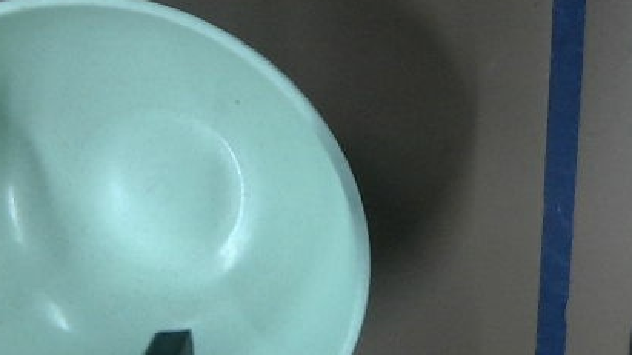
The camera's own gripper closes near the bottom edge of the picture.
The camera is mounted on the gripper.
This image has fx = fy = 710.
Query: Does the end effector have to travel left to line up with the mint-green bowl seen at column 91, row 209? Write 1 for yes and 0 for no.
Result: 1
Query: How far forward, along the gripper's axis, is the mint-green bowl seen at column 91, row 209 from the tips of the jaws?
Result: Approximately 7.1 cm
